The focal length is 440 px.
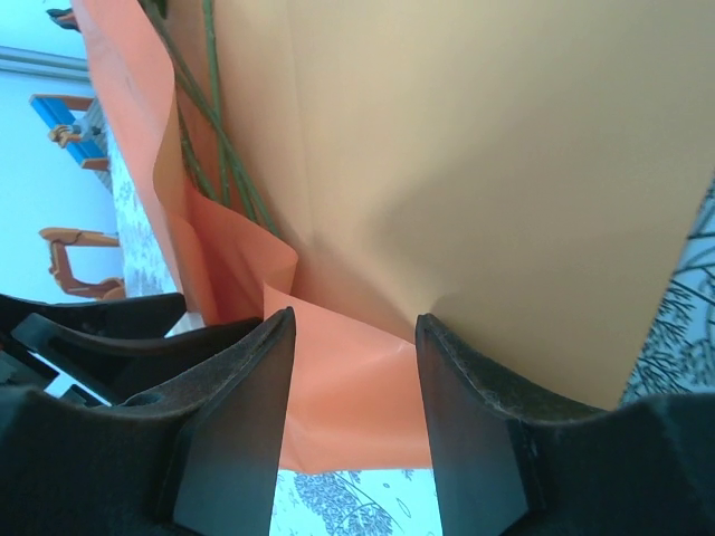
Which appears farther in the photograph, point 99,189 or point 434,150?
point 99,189

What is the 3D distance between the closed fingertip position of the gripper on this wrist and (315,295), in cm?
6.7

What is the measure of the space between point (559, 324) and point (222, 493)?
0.087 meters

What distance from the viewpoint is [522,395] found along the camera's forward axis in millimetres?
78

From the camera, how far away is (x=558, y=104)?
10.7 centimetres

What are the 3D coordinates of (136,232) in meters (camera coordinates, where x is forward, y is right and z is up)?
(0.581, -0.297, 0.045)

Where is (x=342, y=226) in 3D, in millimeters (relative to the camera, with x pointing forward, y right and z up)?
(188, -7, 17)

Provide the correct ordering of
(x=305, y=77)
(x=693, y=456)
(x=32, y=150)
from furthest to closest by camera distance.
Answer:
1. (x=32, y=150)
2. (x=305, y=77)
3. (x=693, y=456)

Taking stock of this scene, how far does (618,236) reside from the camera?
0.099m

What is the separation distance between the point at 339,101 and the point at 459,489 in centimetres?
15.0

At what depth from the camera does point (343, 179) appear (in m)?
0.184

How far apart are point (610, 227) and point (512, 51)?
5.3 centimetres

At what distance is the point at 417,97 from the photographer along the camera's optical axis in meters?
0.145

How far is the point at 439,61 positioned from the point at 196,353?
168 millimetres

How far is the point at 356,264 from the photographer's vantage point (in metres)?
0.182

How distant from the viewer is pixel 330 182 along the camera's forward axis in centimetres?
19.2

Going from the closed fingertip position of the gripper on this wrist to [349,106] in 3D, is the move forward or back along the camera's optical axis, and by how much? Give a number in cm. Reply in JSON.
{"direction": "forward", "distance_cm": 2.7}

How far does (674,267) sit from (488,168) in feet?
0.174

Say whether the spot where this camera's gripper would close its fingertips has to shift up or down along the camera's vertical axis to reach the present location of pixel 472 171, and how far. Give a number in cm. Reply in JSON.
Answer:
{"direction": "up", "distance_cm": 4.7}

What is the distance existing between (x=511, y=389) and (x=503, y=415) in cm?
2.1

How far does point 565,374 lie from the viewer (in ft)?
0.368

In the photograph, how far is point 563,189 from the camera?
108mm

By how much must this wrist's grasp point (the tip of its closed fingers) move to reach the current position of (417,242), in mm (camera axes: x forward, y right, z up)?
(3, 22, 27)

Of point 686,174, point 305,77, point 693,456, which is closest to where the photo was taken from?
point 693,456

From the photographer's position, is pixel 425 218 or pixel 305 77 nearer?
pixel 425 218

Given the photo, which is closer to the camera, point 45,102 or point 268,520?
point 268,520

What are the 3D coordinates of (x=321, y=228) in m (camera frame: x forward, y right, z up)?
(0.202, -0.018, 0.017)
